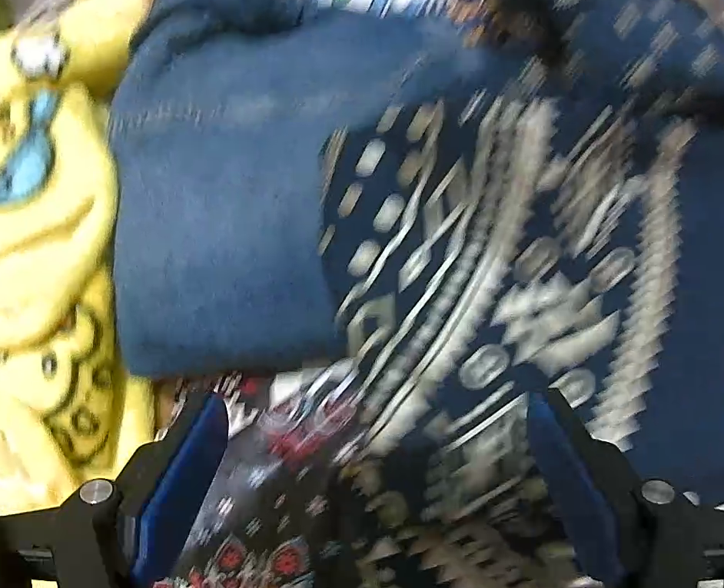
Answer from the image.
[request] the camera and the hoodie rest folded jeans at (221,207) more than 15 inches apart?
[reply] No.
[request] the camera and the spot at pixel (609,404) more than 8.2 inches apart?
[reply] No.
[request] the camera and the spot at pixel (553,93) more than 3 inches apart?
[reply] Yes.
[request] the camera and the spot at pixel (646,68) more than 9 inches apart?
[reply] No.
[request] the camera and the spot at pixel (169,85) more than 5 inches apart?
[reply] Yes.
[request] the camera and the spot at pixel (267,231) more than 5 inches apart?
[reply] Yes.
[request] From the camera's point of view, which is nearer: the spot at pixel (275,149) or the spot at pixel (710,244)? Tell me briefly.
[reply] The spot at pixel (710,244) is closer.
